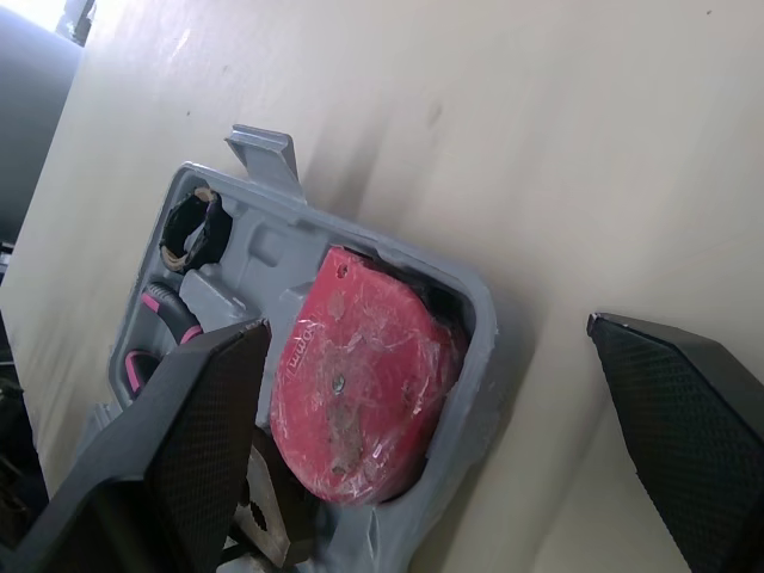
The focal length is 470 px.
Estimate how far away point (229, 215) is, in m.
0.204
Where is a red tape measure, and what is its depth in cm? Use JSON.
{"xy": [358, 407], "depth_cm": 11.2}
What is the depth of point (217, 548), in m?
0.072
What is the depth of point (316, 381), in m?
0.126
